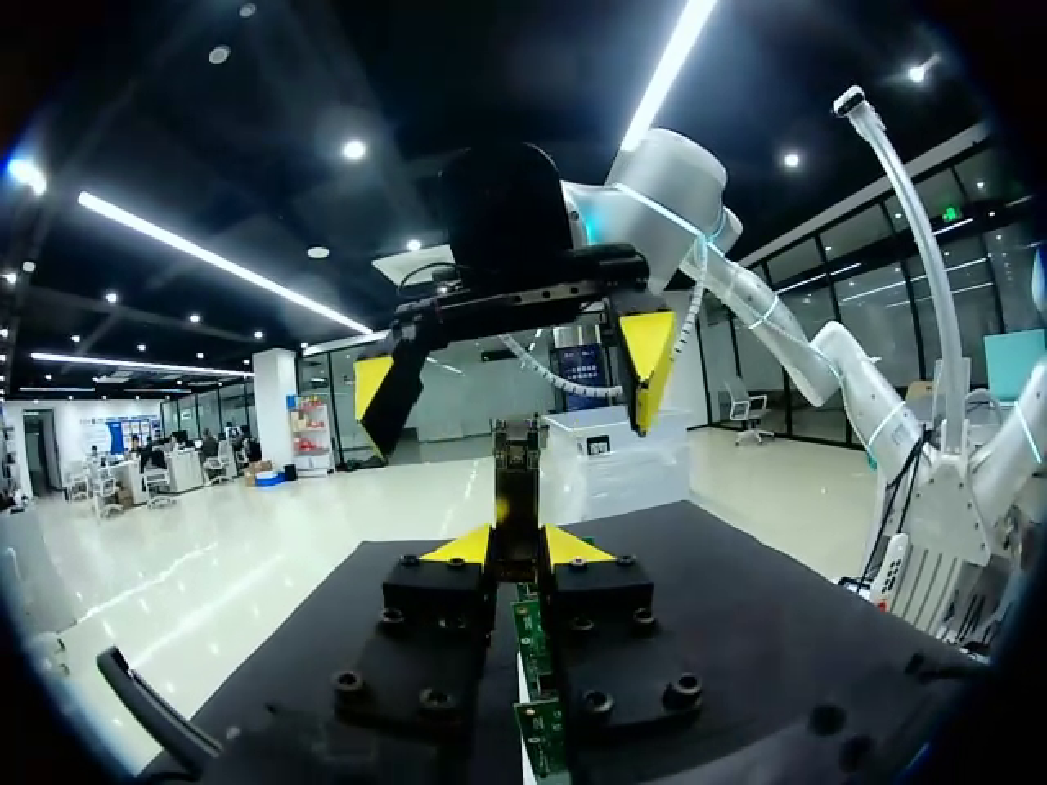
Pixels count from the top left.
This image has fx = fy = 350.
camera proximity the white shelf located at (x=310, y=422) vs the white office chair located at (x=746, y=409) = white office chair
